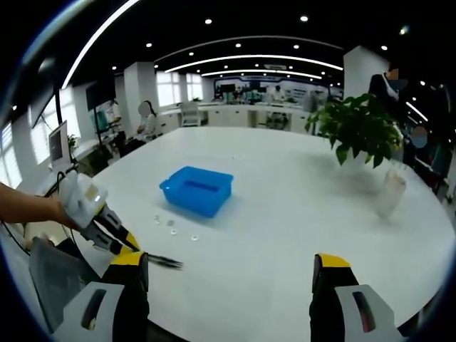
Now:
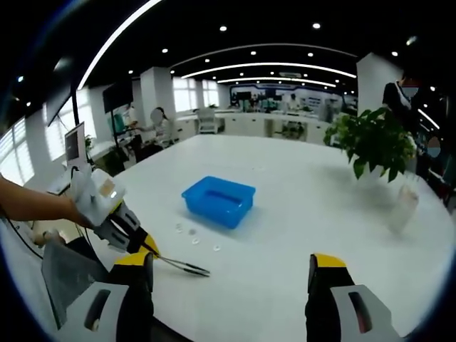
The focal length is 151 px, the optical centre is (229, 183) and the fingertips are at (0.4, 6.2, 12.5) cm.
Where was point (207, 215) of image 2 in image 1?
[185, 205]
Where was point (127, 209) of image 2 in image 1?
[109, 209]
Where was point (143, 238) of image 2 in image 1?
[125, 236]
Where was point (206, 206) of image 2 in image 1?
[184, 196]
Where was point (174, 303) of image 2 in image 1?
[154, 296]
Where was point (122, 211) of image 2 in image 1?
[105, 212]
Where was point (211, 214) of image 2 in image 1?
[189, 204]
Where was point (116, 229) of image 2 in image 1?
[100, 230]
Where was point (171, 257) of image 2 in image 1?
[149, 250]
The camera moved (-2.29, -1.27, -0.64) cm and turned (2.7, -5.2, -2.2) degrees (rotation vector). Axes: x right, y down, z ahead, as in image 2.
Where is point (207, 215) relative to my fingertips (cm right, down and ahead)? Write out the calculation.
Same point in image 1: (185, 205)
Lens distortion: small
With the camera's turn undone = (185, 205) rotated by (-2.7, 5.2, 2.2) degrees = (198, 210)
Disparity in x = 198 − 207 = -9 px, too small to triangulate
Estimated depth ≈ 37.0 cm
Right of the camera ≈ -5.5 cm
Down from the camera ≈ 8.0 cm
From the fingertips = (right, down, depth) − fingertips = (-5.5, 8.0, 37.0) − (0.4, 6.2, 12.5) = (-5.9, 1.8, 24.5) cm
Between the fingers? no
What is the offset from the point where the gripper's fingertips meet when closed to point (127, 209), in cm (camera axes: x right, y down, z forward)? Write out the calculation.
Same point in image 1: (109, 209)
Lens distortion: too large to triangulate
Estimated depth ≈ 21.8 cm
Right of the camera ≈ -17.8 cm
Down from the camera ≈ 4.5 cm
From the fingertips = (right, down, depth) − fingertips = (-17.8, 4.5, 21.8) − (0.4, 6.2, 12.5) = (-18.2, -1.7, 9.3) cm
Between the fingers? no
